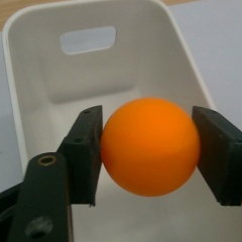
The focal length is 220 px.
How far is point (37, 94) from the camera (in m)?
0.178
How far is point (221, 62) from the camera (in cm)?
25.4
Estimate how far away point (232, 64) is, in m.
0.254
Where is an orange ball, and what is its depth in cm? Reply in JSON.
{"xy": [150, 146], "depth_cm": 8.2}
